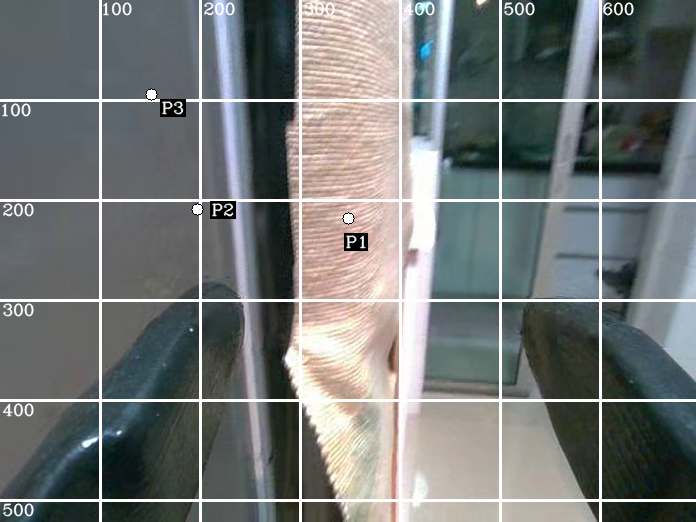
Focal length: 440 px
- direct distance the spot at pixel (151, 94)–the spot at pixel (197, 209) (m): 0.036
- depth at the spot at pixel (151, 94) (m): 0.128
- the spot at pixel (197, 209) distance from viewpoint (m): 0.139
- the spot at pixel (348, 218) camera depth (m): 0.145
